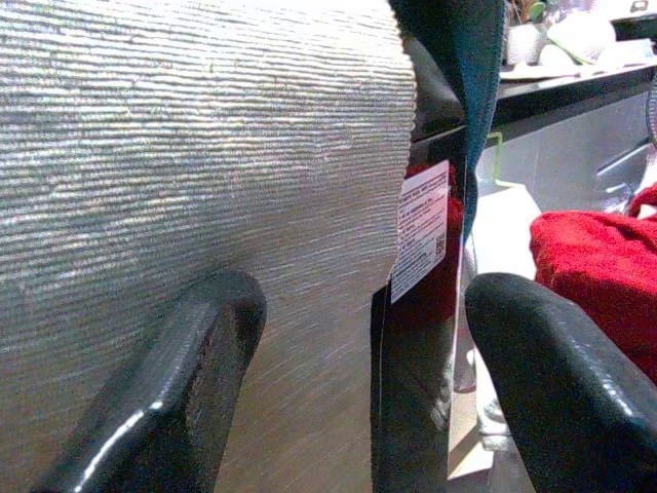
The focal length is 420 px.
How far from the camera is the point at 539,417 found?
0.07 m

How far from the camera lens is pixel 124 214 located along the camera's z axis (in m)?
0.08

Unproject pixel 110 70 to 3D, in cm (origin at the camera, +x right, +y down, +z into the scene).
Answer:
(-4.0, -3.3, 7.6)

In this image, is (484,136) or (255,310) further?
(484,136)

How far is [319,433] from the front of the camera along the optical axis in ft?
0.50

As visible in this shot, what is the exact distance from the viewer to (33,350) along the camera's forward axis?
0.244 ft

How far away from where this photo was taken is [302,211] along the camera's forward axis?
11.4 centimetres

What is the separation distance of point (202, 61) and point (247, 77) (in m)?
0.01

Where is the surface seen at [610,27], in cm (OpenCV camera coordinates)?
(75.5, -60.0, 111.2)

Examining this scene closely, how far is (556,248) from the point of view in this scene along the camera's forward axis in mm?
253

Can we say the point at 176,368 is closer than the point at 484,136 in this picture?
Yes

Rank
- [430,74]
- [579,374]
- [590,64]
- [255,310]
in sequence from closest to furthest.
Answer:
[579,374] < [255,310] < [430,74] < [590,64]

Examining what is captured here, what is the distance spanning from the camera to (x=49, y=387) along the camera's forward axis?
0.254 feet

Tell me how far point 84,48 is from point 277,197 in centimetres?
5.0

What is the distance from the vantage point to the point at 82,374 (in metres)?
0.08

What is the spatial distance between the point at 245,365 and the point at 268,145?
0.171 ft

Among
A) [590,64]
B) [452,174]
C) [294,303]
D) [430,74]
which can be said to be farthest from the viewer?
[590,64]

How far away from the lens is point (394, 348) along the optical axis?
7.45 inches

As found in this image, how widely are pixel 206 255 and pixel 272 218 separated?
0.79 inches

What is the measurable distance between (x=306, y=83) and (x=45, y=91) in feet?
0.19

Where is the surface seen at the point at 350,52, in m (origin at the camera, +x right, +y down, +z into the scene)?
(0.006, -0.055, 0.116)

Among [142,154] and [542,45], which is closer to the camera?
[142,154]

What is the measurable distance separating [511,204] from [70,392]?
2.082 feet
